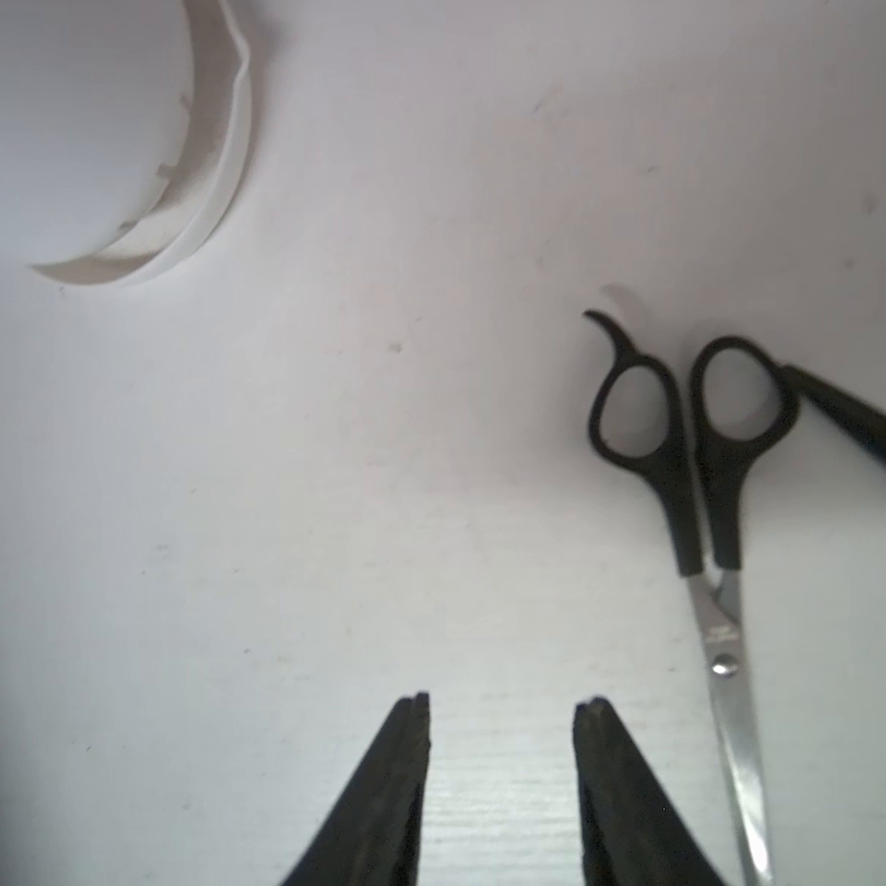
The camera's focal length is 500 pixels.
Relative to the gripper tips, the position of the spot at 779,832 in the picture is lower.
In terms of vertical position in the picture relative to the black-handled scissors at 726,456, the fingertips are further down.
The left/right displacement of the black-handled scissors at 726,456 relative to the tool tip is 6.3 cm right.
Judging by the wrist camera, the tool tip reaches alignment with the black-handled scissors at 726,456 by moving up.
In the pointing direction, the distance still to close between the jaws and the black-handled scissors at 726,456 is 5.8 cm.
